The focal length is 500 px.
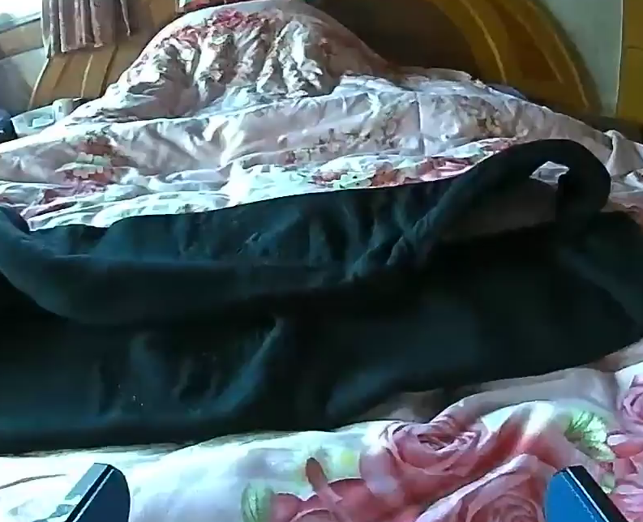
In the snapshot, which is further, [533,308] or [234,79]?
[234,79]

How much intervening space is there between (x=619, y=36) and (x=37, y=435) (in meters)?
2.330

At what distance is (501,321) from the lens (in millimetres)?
304

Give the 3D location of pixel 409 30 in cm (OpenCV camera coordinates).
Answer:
(31.0, -85.3, 166.8)

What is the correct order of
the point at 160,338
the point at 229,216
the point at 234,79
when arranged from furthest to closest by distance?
the point at 234,79
the point at 229,216
the point at 160,338

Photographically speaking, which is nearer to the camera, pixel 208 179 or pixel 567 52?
pixel 208 179

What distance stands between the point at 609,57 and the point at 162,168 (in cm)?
196.3

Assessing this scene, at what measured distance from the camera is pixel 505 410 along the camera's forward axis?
0.760ft

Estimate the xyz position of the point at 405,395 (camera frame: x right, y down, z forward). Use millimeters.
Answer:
(46, 73, 261)

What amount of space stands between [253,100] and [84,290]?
891 millimetres

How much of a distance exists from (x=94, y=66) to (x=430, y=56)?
1.260 m

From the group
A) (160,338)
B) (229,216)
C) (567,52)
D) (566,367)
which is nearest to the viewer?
(566,367)

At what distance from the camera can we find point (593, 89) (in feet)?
5.978

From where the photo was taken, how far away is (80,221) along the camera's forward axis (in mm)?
502

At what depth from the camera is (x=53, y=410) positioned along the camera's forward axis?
0.818 feet

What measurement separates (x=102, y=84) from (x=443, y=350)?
6.023 ft

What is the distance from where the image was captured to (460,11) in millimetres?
1647

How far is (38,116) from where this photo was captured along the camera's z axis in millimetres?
1643

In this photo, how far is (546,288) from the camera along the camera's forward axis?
327 mm

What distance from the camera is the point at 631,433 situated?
0.670 ft

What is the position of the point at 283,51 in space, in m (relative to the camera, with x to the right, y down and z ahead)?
(-0.108, -0.588, 1.303)

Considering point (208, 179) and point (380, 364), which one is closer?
point (380, 364)

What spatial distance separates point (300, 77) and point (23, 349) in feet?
3.585
